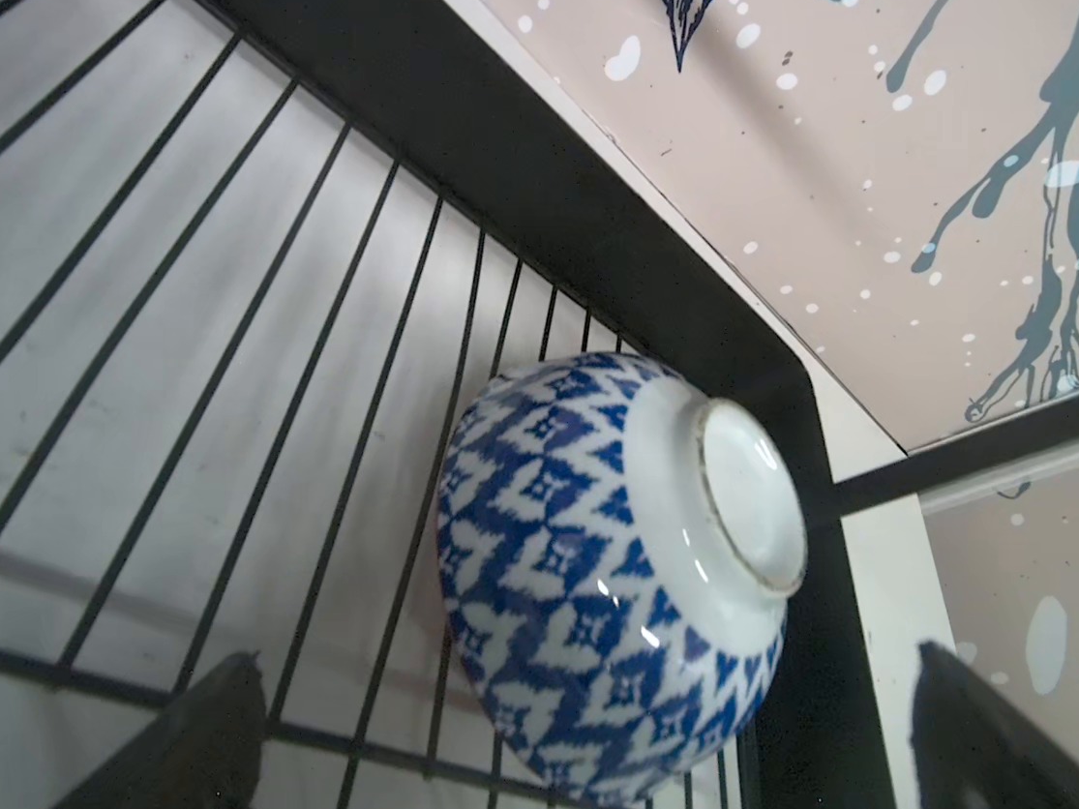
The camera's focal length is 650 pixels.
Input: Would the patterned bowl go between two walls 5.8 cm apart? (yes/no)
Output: no
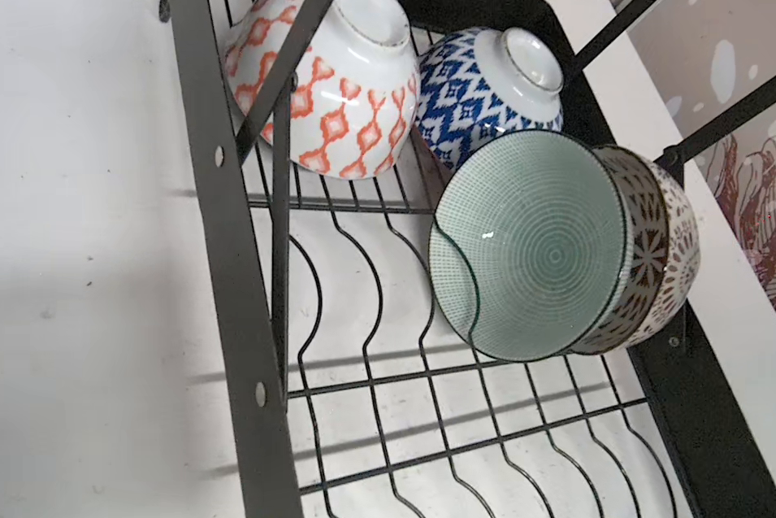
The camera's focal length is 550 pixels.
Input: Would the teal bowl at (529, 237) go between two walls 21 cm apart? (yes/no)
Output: yes
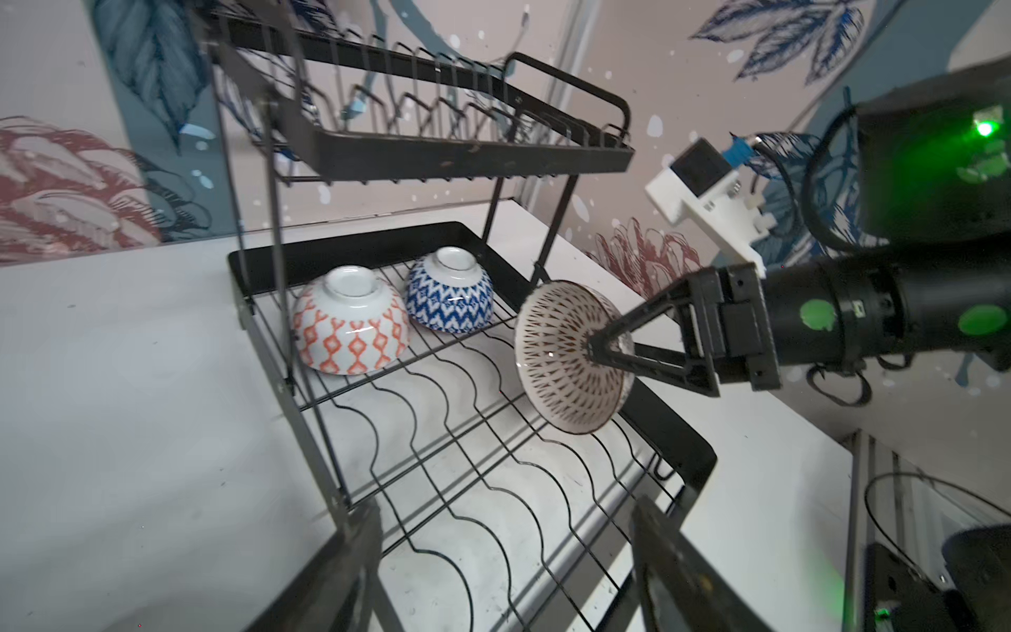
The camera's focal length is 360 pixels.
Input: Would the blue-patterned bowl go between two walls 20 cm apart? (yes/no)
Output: yes
